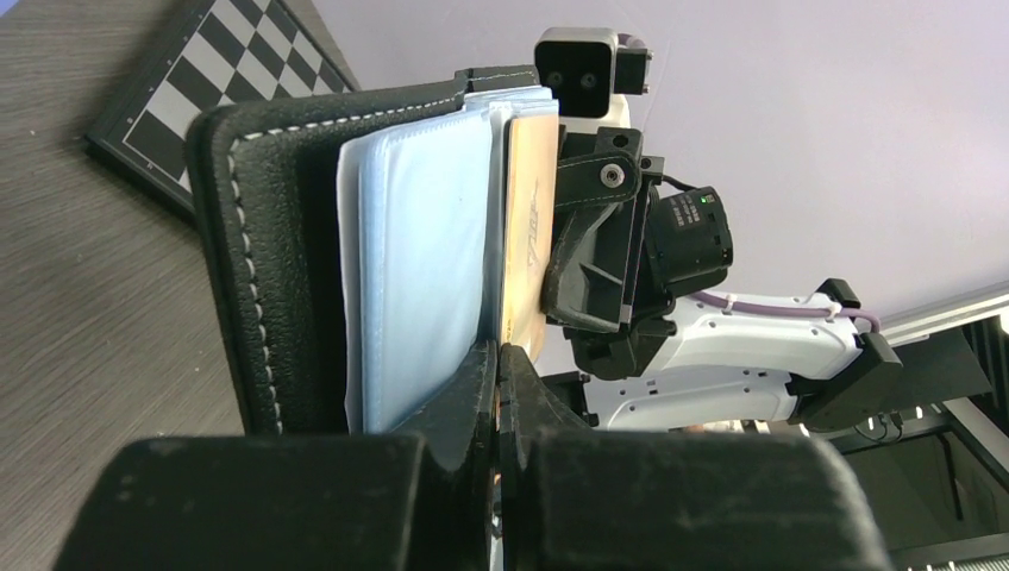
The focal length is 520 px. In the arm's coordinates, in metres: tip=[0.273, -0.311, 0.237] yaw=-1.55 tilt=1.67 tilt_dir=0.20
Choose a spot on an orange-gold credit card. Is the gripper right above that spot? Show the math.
Orange-gold credit card: pixel (537, 136)
Going straight down, the gripper lands at: (42, 536)
Offset right in the picture ≈ -0.037 m, after correcting for the viewing angle (in raw pixels, the point is right of the landing spot)
Offset up in the picture ≈ 0.036 m
Picture right, in the arm's axes = (cos(yaw), sin(yaw)) = (cos(-1.55), sin(-1.55)) = (0.021, -1.000)
Picture up, in the arm's axes = (-sin(yaw), cos(yaw)) = (1.000, 0.021)
Move = offset right × picture right + offset up × picture up = -0.037 × (0.021, -1.000) + 0.036 × (1.000, 0.021) = (0.035, 0.038) m
Target = tip + move = (0.273, -0.311) + (0.035, 0.038) = (0.308, -0.273) m
Length of the move = √(0.035² + 0.038²) = 0.052 m
Lined up (within 0.02 m)? 0.052 ≥ 0.02, so no
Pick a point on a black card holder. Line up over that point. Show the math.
Black card holder: pixel (261, 145)
Going straight down, the gripper lands at: (42, 536)
Offset right in the picture ≈ -0.083 m, after correcting for the viewing angle (in raw pixels, the point is right of the landing spot)
Offset up in the picture ≈ -0.035 m, after correcting for the viewing angle (in raw pixels, the point is above the landing spot)
Picture right, in the arm's axes = (cos(yaw), sin(yaw)) = (cos(-1.55), sin(-1.55)) = (0.021, -1.000)
Picture up, in the arm's axes = (-sin(yaw), cos(yaw)) = (1.000, 0.021)
Move = offset right × picture right + offset up × picture up = -0.083 × (0.021, -1.000) + (-0.035) × (1.000, 0.021) = (-0.037, 0.082) m
Target = tip + move = (0.273, -0.311) + (-0.037, 0.082) = (0.236, -0.229) m
Length of the move = √((-0.037)² + 0.082²) = 0.090 m
Lined up before moving (within 0.02 m)? 0.090 ≥ 0.02, so no
